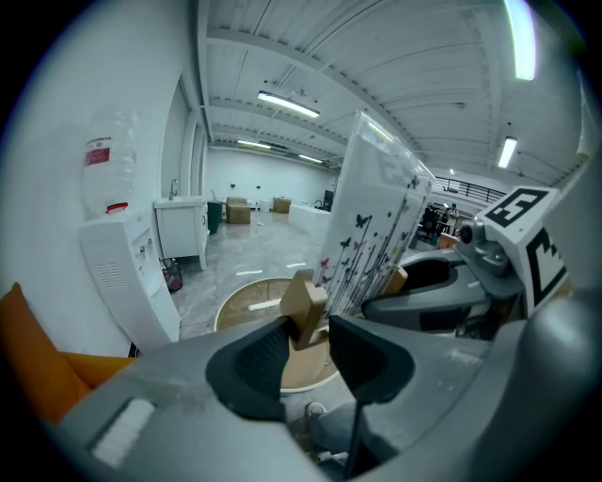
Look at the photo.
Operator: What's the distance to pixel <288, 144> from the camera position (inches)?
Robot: 167.4
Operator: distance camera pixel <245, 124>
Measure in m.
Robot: 3.271
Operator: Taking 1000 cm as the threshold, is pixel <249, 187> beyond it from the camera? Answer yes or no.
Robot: No.
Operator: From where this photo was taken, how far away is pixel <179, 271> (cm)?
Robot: 108.5
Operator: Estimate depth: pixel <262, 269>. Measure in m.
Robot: 1.679
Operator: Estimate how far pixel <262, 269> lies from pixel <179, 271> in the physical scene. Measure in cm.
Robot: 91.0
